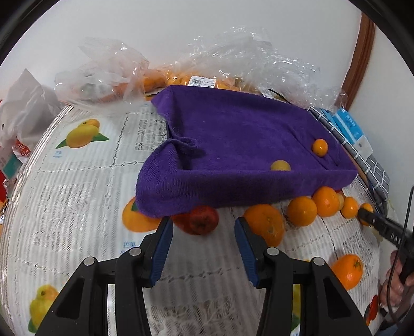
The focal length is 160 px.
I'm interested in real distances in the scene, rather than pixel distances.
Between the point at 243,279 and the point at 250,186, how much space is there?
82 millimetres

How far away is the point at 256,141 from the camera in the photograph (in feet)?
0.767

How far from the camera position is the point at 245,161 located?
197mm

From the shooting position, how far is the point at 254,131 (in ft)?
0.818

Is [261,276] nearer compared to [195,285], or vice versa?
[261,276]

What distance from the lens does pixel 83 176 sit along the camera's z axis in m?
0.142

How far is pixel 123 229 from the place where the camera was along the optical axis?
0.117 m

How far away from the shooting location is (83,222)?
11.0 centimetres

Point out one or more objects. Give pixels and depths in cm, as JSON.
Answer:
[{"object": "large orange", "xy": [267, 226], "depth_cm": 11.2}, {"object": "red apple", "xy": [200, 220], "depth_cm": 12.3}]

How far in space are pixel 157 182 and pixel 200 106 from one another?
184 millimetres

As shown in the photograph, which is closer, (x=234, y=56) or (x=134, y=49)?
(x=134, y=49)

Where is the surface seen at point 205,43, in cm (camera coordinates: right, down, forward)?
(-0.3, -32.0, 32.3)

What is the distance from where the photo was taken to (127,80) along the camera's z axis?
0.656ft

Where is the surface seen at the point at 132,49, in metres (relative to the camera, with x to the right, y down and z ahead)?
(-0.133, -0.220, 0.214)

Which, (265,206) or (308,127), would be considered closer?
(265,206)

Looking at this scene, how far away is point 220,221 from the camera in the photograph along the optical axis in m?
0.141

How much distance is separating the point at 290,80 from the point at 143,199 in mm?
511

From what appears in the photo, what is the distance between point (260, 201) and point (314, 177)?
0.252ft
